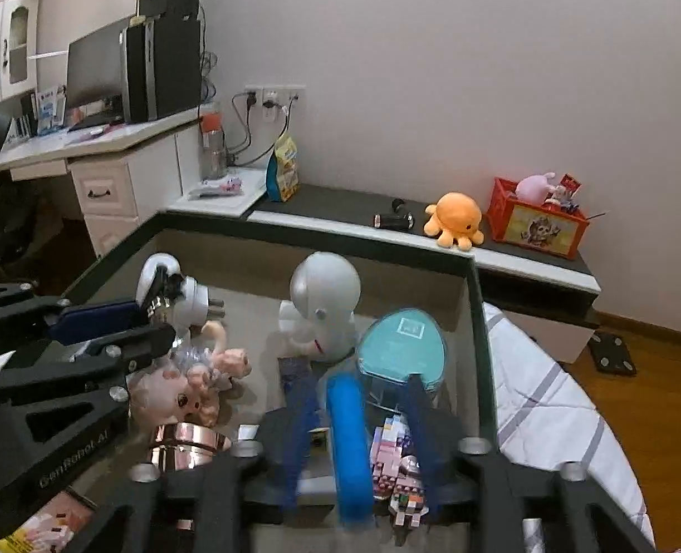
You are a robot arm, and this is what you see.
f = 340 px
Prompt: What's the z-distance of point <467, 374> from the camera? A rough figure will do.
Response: About 19 cm.

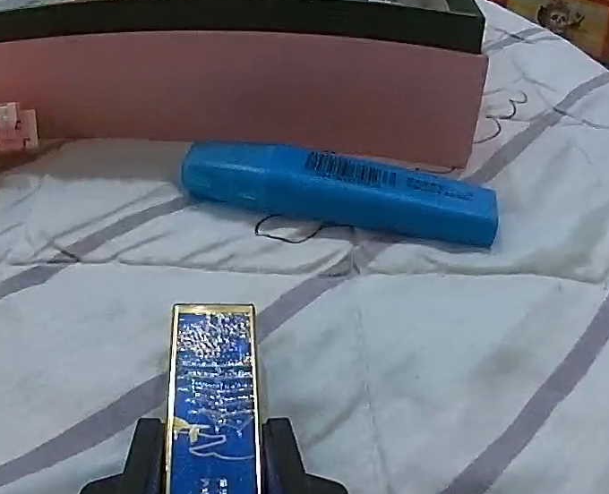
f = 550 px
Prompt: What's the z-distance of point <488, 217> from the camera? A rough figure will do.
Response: About 16 cm.

